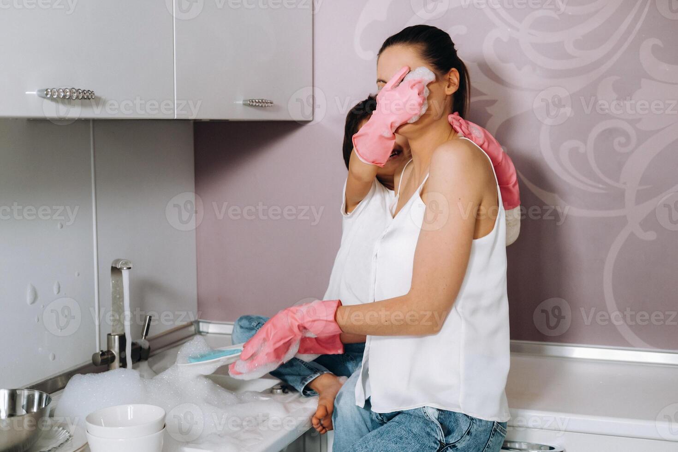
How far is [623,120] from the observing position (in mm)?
1488

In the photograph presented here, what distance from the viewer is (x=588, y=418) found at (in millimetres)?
1176

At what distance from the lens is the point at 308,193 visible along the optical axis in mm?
1728

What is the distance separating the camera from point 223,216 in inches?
71.2

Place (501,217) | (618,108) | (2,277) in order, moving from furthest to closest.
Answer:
(618,108)
(2,277)
(501,217)

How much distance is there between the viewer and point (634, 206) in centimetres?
150

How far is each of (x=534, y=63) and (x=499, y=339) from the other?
0.76 m

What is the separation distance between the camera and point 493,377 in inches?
40.8

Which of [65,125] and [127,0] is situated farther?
[65,125]

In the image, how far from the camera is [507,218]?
1.34m

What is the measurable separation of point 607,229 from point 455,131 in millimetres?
588

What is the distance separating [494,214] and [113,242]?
0.91 metres

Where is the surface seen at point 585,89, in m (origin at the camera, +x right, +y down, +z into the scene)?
(0.57, -0.32, 1.50)

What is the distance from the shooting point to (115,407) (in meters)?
1.00

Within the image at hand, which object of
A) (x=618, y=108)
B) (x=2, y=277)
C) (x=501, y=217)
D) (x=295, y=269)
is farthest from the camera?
(x=295, y=269)

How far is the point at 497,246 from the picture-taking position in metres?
1.02

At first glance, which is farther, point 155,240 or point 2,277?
point 155,240

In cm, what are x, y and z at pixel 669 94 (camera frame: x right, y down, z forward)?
(75, -30, 146)

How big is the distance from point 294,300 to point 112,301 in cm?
51

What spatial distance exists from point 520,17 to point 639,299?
0.72 metres

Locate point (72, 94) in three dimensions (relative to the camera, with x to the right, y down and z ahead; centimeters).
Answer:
(-38, -19, 92)

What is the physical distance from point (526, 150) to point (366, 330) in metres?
0.73

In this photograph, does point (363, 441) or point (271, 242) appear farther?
point (271, 242)
